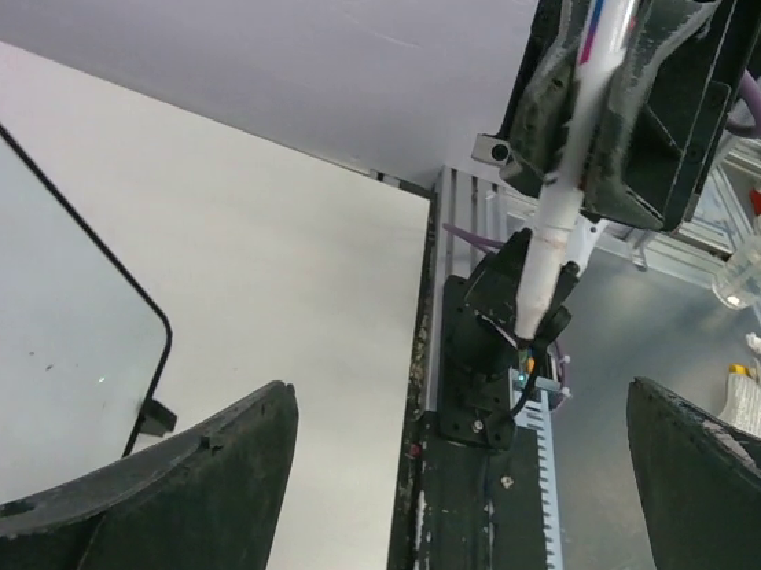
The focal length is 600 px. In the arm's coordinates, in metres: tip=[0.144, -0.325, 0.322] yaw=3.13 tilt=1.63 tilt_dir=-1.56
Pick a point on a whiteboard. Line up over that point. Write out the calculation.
Whiteboard: pixel (22, 337)
Spot straight below the gripper: below the image
Offset right in the image ≈ -0.175 m
Offset up in the image ≈ 0.117 m
Image right, in the arm's axes = (cos(yaw), sin(yaw)) = (cos(3.13), sin(3.13)) = (-1.000, 0.012)
Image up, in the arm's axes = (-sin(yaw), cos(yaw)) = (-0.012, -1.000)
Move = offset right * image right + offset up * image up = -0.175 * (-1.000, 0.012) + 0.117 * (-0.012, -1.000) = (0.174, -0.119) m
Target = tip + move = (0.144, -0.325) + (0.174, -0.119) = (0.318, -0.444) m
Length of the move = sqrt(0.174^2 + (-0.119)^2) = 0.211 m
Lined up to begin with (within 0.02 m)? 0.211 >= 0.02, so no
